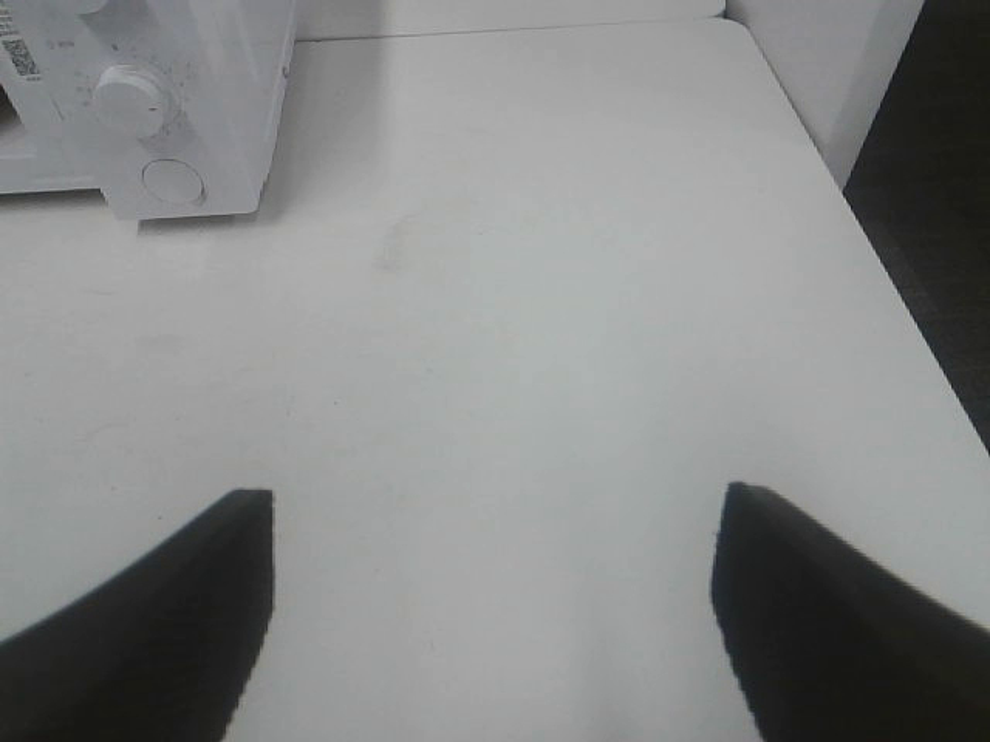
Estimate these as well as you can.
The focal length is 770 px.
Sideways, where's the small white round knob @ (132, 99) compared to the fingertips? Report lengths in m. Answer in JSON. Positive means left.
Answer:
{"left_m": 0.190}
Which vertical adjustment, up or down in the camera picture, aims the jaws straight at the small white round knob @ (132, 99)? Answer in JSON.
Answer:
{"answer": "up"}
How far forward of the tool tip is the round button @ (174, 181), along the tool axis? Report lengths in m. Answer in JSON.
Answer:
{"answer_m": 0.392}
